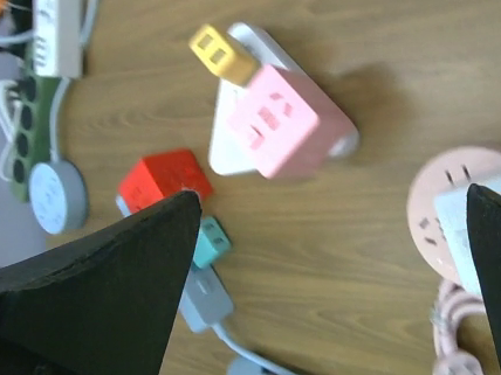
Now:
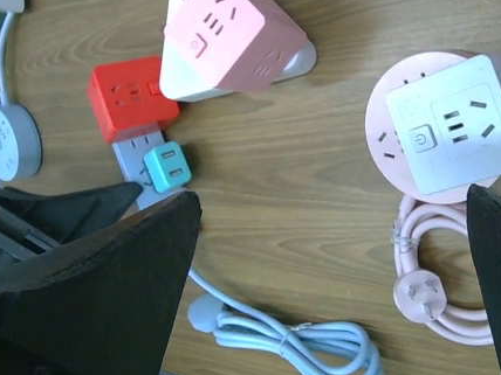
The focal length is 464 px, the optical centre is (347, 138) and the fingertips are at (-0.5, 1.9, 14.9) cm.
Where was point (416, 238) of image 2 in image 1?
[455, 321]
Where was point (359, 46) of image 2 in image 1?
[401, 132]
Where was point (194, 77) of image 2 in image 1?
[246, 161]
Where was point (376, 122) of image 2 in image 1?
[418, 207]
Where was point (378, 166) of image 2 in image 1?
[418, 248]
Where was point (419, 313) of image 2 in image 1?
out of view
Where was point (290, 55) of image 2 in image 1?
[336, 142]
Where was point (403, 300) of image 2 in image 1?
out of view
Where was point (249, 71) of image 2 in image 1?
[300, 162]
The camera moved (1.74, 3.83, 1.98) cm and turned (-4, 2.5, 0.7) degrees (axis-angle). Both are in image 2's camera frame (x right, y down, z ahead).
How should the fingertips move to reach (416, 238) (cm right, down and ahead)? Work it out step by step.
Match in image 1: (455, 321)
Lens distortion: small
Without the rotation = (455, 321) rotated by (4, -2.5, -0.7) degrees = (433, 282)
Parallax in y = 282 − 238 = 44 px
Pixels from centre = 282 − 138 = 144 px
Depth = (focal length × move down − pixels from centre × move ahead) / parallax = (464 × 3.83 − 144 × 1.98) / 44 = (1777.12 − 285.12) / 44 = 1492 / 44 = 33.9 cm
Right of the camera = (x − centre x) × depth / focal length = (416 − 347) × 33.9 / 464 = 5.0 cm
Down from the camera = (y − centre y) × depth / focal length = (238 − 138) × 33.9 / 464 = 7.3 cm
Offset = (right, down, depth) − fingertips = (5.0, 7.3, 33.9) − (-0.5, 1.9, 14.9) = (5.5, 5.4, 19.0) cm
Between the fingers? no
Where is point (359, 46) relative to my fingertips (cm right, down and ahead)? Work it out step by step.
Match in image 1: (401, 132)
Lens distortion: small
Without the rotation = (401, 132) rotated by (4, -2.5, -0.7) degrees = (380, 99)
Parallax in y = 99 − 46 = 53 px
Pixels from centre = 99 − 138 = -39 px
Depth = (focal length × move down − pixels from centre × move ahead) / parallax = (464 × 3.83 − (-39) × 1.98) / 53 = (1777.12 − (-77.22)) / 53 = 1854.34 / 53 = 35.0 cm
Right of the camera = (x − centre x) × depth / focal length = (359 − 347) × 35.0 / 464 = 0.9 cm
Down from the camera = (y − centre y) × depth / focal length = (46 − 138) × 35.0 / 464 = -6.9 cm
Offset = (right, down, depth) − fingertips = (0.9, -6.9, 35.0) − (-0.5, 1.9, 14.9) = (1.4, -8.8, 20.1) cm
Between the fingers? no
